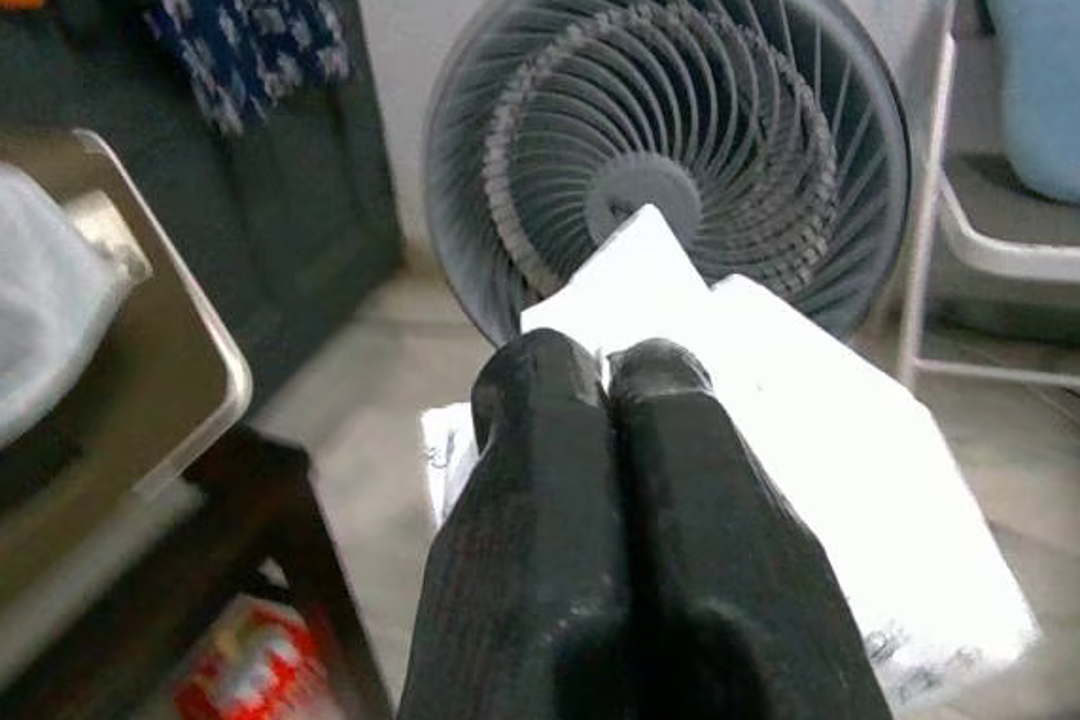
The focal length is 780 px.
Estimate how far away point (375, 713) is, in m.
0.832
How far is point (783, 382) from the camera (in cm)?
11.8
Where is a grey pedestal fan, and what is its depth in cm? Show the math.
Position in the image: (670, 68)
Endpoints: (426, 140), (905, 127)
Apparent span = √((905 − 426)² + (140 − 127)²) = 479 px
Real span ≈ 24.2 cm
Depth = focal length × real span ÷ apparent span = 780 × 24.2 ÷ 479 = 39.4 cm
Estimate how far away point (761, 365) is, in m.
0.119
